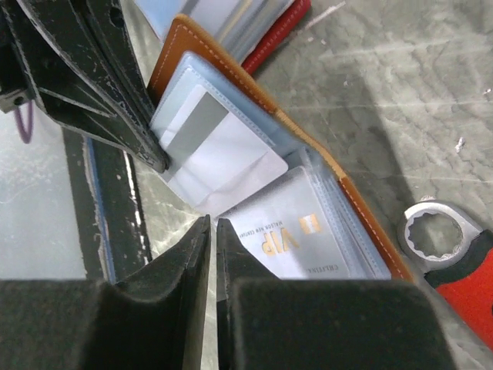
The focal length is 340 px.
- Left or right of the gripper: the red-handled steel spanner?
- Right
